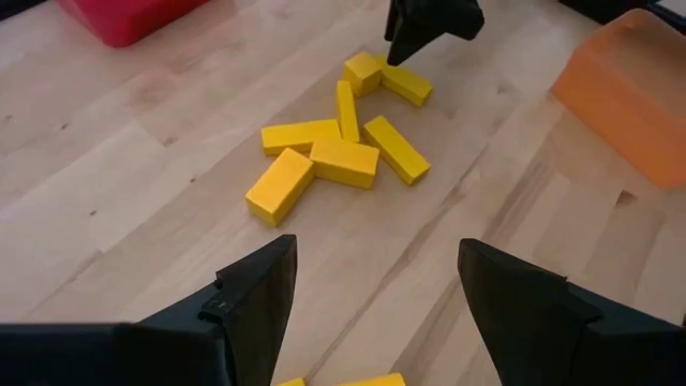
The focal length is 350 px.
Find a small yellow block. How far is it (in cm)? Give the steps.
Position in the image: (346, 160)
Edge pixels: (310, 154), (376, 169)
Apparent size = sqrt((376 - 310)**2 + (169 - 154)**2) = 68 px
Real size ~ 6.0 cm
Depth = focal length * real size / apparent size = 350 * 6.0 / 68 = 30.9 cm
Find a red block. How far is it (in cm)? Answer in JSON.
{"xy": [120, 20], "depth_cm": 35.4}
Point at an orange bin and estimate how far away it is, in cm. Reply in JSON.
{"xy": [620, 85], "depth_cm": 35.4}
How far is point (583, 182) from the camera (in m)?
0.365
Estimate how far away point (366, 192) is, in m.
0.331
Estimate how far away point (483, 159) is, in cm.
36.4
